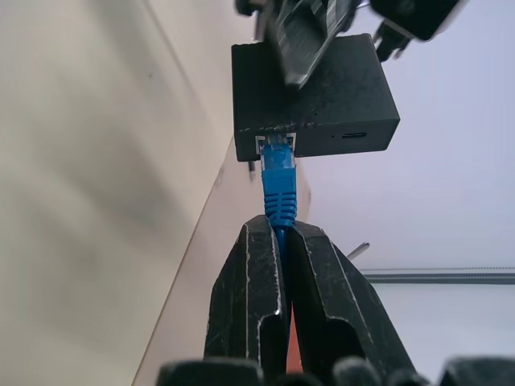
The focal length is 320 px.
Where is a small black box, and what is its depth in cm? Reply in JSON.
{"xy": [344, 112], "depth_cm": 10.8}
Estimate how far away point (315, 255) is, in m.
0.071
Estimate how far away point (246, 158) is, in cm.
12.1
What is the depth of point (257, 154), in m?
0.119
